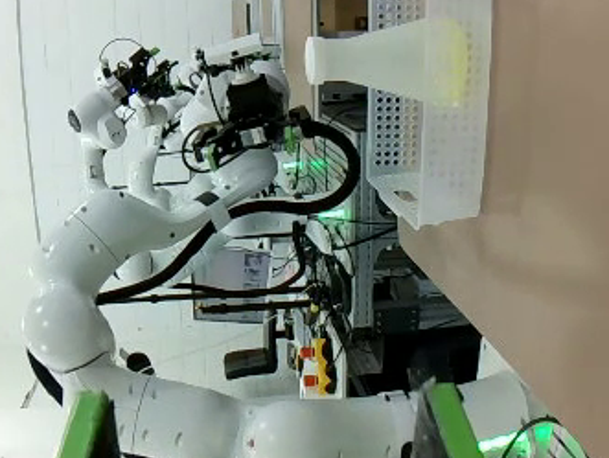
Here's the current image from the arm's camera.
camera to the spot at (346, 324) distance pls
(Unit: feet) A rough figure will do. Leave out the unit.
7
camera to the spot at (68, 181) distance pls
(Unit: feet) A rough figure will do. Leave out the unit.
13
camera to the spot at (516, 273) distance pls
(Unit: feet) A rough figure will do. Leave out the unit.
2
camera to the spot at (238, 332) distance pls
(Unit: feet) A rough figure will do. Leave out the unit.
15
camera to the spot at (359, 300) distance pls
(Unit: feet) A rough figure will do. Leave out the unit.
6
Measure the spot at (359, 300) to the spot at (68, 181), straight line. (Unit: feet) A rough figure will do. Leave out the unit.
9
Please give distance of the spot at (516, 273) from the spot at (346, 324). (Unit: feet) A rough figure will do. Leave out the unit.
5
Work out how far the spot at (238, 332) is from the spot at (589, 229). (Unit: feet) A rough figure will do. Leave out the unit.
13
